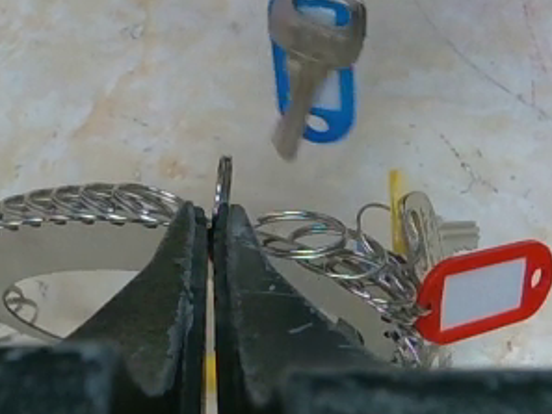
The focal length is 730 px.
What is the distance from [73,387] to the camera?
0.112 feet

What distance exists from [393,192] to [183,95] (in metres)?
0.105

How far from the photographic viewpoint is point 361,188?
0.940ft

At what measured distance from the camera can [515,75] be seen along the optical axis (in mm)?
303

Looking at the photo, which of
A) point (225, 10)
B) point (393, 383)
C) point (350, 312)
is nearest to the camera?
point (393, 383)

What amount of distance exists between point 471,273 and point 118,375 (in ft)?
0.544

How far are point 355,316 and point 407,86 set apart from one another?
0.148 meters

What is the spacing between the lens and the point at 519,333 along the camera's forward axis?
0.821ft

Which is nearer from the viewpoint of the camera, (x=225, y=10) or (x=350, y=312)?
(x=350, y=312)

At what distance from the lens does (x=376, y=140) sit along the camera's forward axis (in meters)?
0.297

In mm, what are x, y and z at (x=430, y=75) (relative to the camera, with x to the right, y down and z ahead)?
(65, -56, 310)

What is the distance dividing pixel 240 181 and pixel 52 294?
0.087 m

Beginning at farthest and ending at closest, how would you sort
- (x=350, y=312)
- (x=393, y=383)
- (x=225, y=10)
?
1. (x=225, y=10)
2. (x=350, y=312)
3. (x=393, y=383)

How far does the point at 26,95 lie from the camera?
13.31 inches

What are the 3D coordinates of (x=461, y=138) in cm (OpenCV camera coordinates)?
(7.2, -2.8, 29.2)

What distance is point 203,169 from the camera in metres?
0.302

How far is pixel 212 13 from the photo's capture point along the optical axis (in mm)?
348

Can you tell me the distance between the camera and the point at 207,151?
30.6cm

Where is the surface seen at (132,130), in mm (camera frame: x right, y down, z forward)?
(-64, -34, 318)

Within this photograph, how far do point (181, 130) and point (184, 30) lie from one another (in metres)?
0.061

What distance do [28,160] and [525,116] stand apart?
21.1 centimetres
